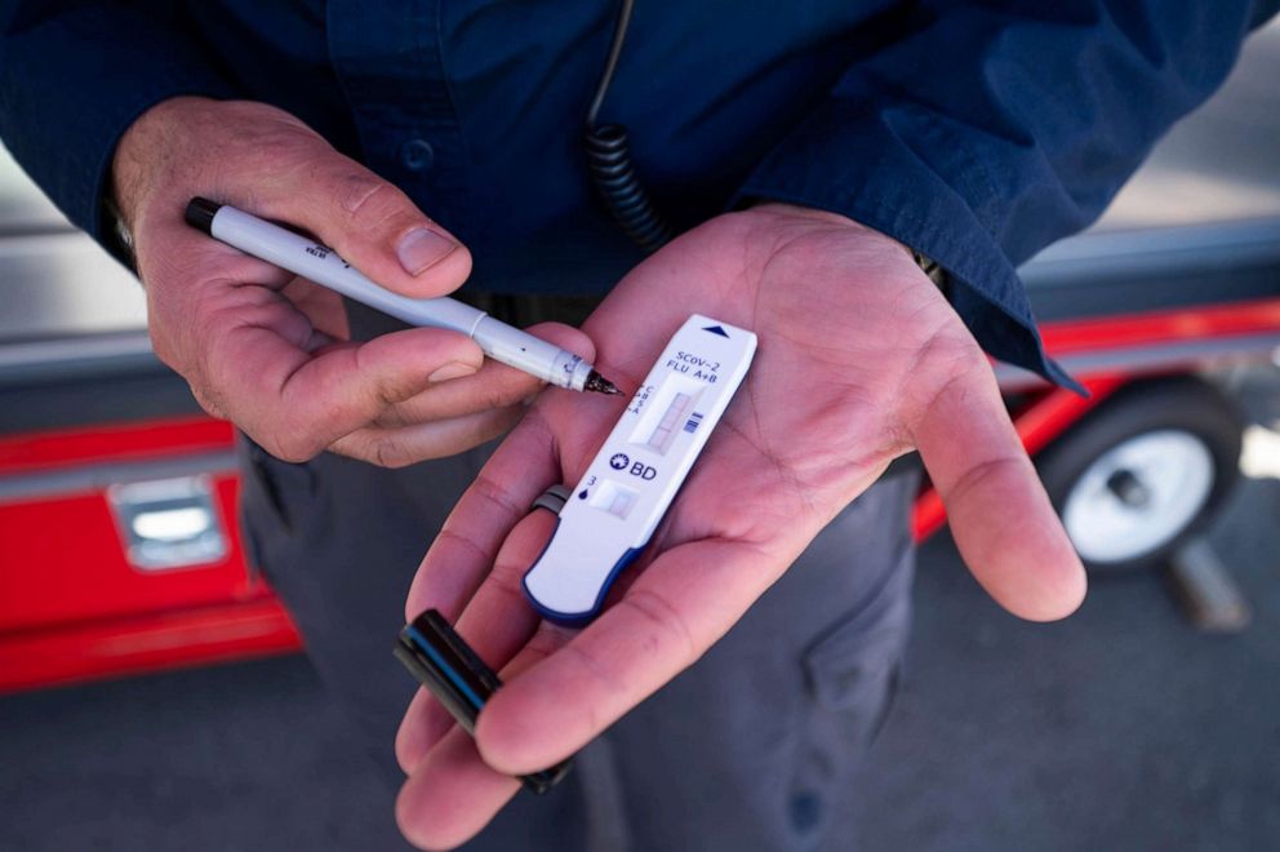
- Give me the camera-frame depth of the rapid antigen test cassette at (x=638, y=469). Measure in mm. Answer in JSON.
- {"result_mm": 386}
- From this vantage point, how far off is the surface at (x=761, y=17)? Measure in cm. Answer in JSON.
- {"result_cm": 39.7}
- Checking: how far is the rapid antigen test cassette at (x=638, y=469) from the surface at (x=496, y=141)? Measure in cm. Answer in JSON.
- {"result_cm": 10.0}
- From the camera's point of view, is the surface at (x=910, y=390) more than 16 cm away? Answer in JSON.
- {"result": true}
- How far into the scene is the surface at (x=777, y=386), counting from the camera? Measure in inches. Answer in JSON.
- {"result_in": 15.6}
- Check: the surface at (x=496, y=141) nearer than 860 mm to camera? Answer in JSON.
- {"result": true}
